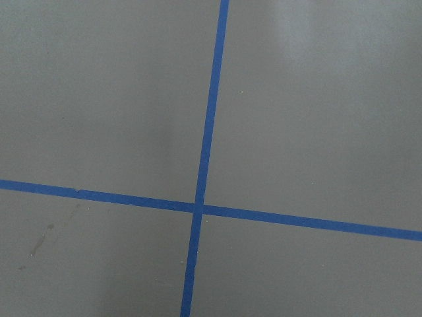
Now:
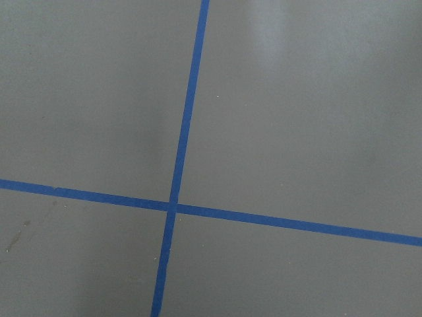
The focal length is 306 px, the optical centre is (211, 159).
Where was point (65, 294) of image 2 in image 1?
[91, 299]
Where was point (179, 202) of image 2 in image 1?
[205, 203]
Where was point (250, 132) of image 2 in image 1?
[277, 128]
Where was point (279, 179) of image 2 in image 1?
[309, 178]
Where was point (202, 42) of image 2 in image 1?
[224, 36]
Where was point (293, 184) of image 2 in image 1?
[324, 182]
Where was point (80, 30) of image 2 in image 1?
[98, 27]
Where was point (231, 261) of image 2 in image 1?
[261, 264]
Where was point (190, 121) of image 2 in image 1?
[215, 119]
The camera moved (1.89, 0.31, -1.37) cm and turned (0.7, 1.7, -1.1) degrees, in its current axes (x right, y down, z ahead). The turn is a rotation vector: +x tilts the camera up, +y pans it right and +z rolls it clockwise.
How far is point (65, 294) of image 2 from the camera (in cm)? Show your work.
Same point in image 1: (91, 299)
Lens distortion: small
Without the rotation = (91, 299) rotated by (-0.7, -1.7, 1.1) degrees = (77, 303)
Disparity in x = 77 - 65 = 12 px
Pixels from centre = 77 - 211 = -134 px
Depth = (focal length * move right - pixels from centre * move ahead) / disparity = (306 * 1.89 - (-134) * (-1.37)) / 12 = (578.34 - 183.58) / 12 = 394.76 / 12 = 32.9 cm
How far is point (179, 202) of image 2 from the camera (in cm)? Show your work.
Same point in image 1: (205, 203)
Lens distortion: small
Without the rotation = (205, 203) rotated by (-0.7, -1.7, 1.1) degrees = (195, 207)
Disparity in x = 195 - 179 = 16 px
Pixels from centre = 195 - 211 = -16 px
Depth = (focal length * move right - pixels from centre * move ahead) / disparity = (306 * 1.89 - (-16) * (-1.37)) / 16 = (578.34 - 21.92) / 16 = 556.42 / 16 = 34.8 cm
